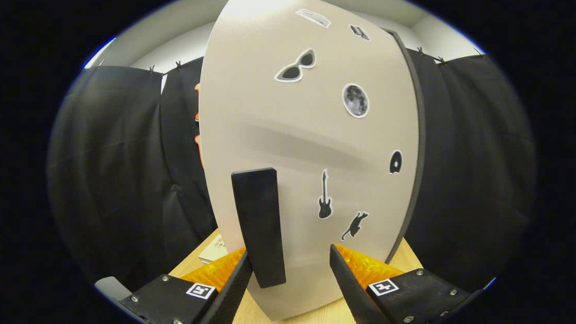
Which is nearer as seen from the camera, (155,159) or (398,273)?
(398,273)

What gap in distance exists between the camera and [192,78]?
87.4cm

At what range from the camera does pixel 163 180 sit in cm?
84.0

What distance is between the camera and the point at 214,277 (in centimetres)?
8.1

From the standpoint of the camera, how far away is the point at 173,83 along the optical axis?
0.88 metres

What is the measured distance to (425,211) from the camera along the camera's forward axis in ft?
2.60

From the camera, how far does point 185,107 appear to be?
0.89 metres

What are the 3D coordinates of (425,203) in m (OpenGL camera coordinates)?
(0.887, -0.278, -0.791)

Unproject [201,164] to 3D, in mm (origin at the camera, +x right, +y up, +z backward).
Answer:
(-515, -7, -917)

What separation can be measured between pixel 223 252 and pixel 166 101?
112.6 cm

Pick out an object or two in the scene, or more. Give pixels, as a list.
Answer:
- cat [354,226]
- guitar [324,196]
- shoe cabinet door [310,140]
- black handle [259,226]
- moon [354,101]

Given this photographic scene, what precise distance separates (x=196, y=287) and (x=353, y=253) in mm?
125

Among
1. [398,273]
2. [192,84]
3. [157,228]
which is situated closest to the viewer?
[398,273]

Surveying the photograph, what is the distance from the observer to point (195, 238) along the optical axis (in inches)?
35.71

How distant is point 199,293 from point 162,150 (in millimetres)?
1121

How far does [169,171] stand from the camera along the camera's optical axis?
89.1 cm

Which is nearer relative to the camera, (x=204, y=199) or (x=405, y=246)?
(x=405, y=246)

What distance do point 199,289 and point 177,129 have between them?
3.623ft
